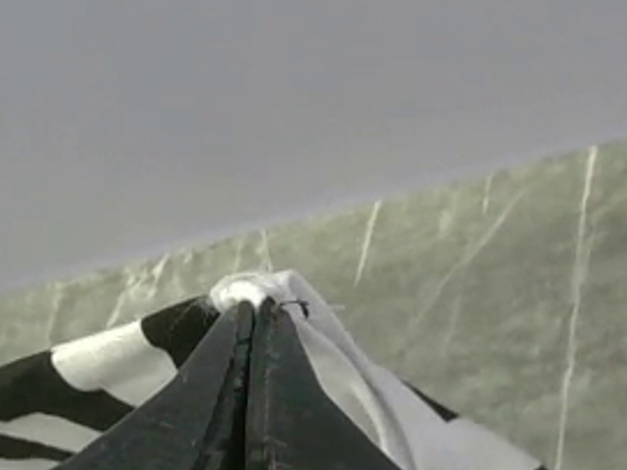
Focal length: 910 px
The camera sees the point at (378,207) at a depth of 25.4 inches.
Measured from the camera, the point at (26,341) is 29.2 inches away.
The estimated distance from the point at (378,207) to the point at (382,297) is 2.7 inches.
